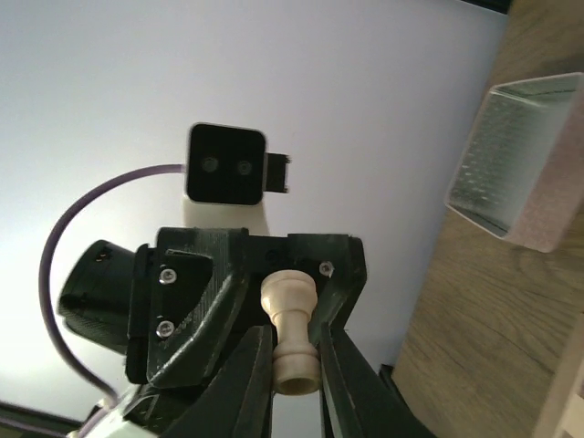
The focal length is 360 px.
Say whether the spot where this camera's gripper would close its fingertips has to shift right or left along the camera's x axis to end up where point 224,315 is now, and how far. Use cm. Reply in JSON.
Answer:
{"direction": "left", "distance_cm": 2.2}

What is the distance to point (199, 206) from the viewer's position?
0.628 feet

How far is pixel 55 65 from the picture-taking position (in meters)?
0.66

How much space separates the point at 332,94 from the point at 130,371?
2.044 feet

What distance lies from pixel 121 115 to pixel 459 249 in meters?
0.64

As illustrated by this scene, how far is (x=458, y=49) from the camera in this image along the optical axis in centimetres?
67.2

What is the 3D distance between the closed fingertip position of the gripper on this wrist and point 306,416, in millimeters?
726

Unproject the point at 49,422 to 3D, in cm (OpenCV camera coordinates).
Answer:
(-48.7, 41.2, 71.5)

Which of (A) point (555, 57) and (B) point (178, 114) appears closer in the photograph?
(A) point (555, 57)

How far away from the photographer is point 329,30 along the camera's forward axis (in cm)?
66.7

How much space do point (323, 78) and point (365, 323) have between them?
0.48m

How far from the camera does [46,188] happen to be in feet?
2.22

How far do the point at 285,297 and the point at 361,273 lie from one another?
25 millimetres

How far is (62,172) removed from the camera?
67.5 cm

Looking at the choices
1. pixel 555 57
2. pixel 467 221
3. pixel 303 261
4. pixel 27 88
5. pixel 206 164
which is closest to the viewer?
pixel 303 261

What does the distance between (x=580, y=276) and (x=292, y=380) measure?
0.35m

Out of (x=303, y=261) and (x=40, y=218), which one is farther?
(x=40, y=218)

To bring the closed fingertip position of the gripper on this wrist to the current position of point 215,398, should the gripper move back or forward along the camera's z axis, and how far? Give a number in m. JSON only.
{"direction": "back", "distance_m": 0.036}

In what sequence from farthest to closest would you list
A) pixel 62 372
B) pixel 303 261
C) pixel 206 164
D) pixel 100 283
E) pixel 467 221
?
pixel 62 372 > pixel 467 221 > pixel 100 283 > pixel 206 164 > pixel 303 261

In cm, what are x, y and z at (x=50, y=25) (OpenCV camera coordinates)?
(-44.4, -35.9, 65.3)

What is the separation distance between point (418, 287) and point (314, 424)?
1.148 feet

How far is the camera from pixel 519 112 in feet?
1.58

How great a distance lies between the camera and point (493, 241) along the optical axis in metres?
0.47

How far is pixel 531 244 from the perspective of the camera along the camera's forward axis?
362 mm

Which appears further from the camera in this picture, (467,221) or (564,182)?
(467,221)

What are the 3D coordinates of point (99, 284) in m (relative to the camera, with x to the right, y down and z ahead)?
(-0.121, 0.041, 0.224)

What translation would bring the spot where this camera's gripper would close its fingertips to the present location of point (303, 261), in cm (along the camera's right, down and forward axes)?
(0.4, -1.5, 6.4)
